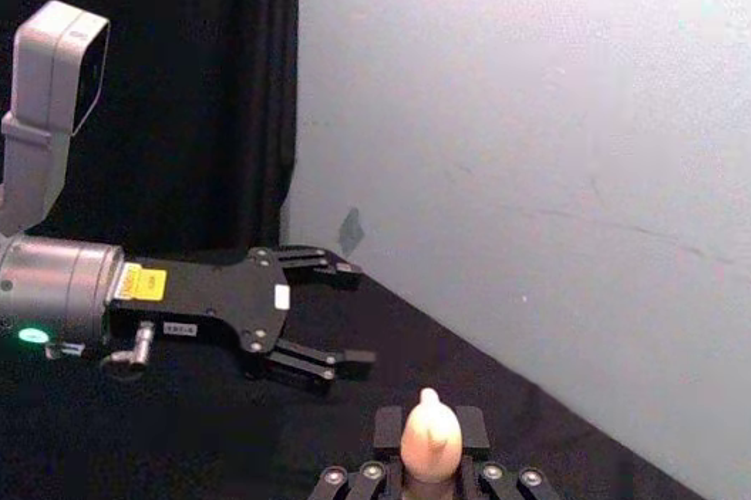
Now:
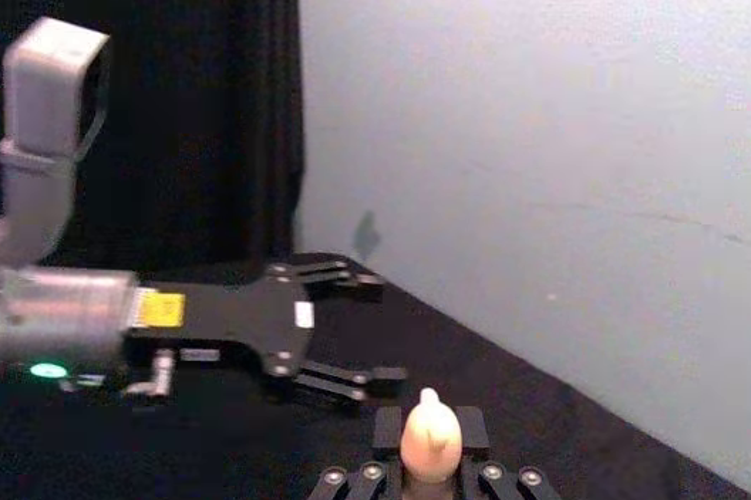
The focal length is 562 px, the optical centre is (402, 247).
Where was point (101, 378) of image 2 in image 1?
[82, 348]
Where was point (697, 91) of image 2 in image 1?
[668, 109]
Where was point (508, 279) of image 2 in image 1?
[484, 279]
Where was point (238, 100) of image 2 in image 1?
[233, 90]
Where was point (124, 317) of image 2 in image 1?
[109, 288]
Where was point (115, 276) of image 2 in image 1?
[103, 249]
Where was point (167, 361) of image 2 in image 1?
[148, 333]
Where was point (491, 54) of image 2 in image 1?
[480, 61]
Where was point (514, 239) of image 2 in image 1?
[491, 240]
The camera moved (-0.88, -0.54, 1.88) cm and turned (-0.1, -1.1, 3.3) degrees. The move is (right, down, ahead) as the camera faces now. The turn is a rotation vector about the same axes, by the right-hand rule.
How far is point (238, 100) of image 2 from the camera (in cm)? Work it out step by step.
Match in image 1: (233, 90)
Lens distortion: small
Without the rotation = (233, 90) rotated by (0.1, 1.1, -3.3) degrees = (236, 99)
Parallax in x = 236 − 238 = -2 px, too small to triangulate
Depth ≈ 90.7 cm
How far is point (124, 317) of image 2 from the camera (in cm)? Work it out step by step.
Match in image 1: (109, 288)
Lens distortion: small
Without the rotation = (109, 288) rotated by (0.1, 1.1, -3.3) degrees = (125, 303)
Parallax in y = 303 − 317 = -14 px
Pixels from centre = 303 − 247 = 56 px
Depth = (focal length × move down − pixels from centre × move ahead) ÷ parallax = (562 × (-0.54) − 56 × 1.88) ÷ (-14) = (-303.48 − 105.28) ÷ (-14) = -408.76 ÷ (-14) = 29.2 cm
